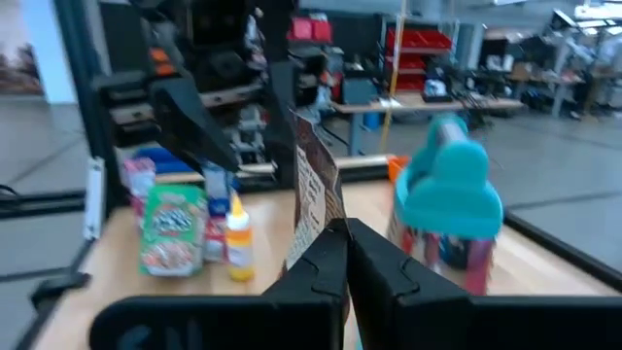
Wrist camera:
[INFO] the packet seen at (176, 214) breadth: 7.8 centimeters
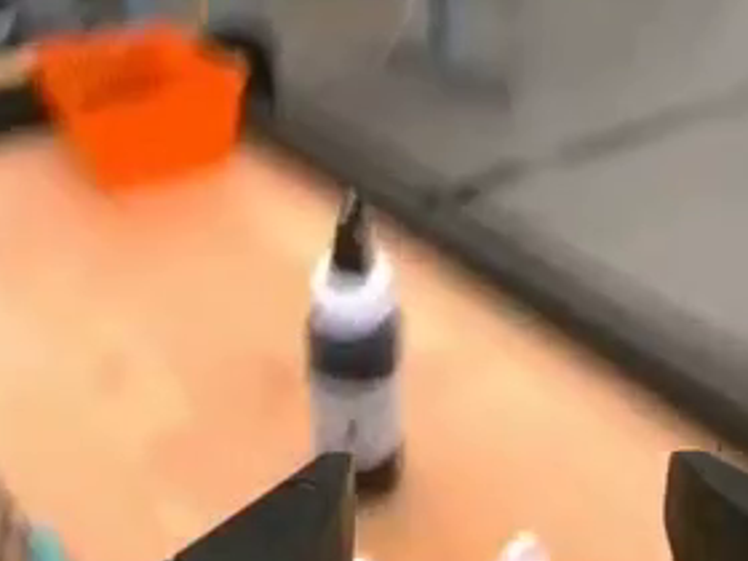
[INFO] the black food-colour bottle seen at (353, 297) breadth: 3.1 centimeters
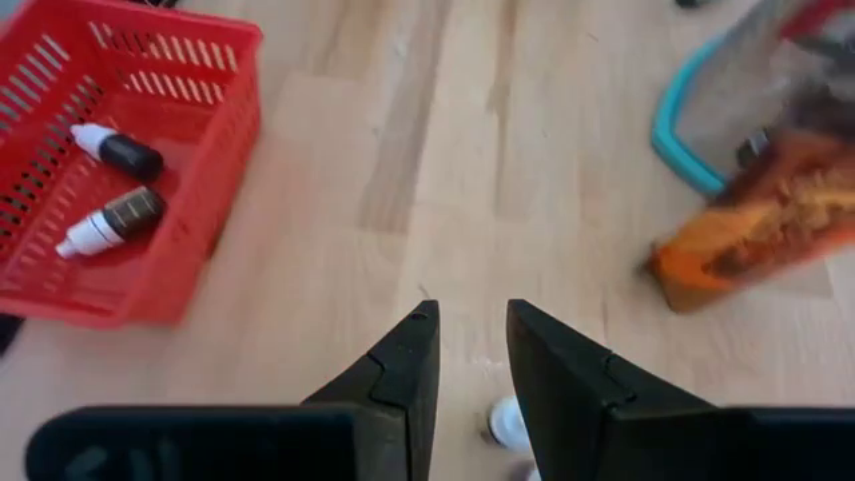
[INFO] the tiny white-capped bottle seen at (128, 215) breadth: 1.8 centimeters
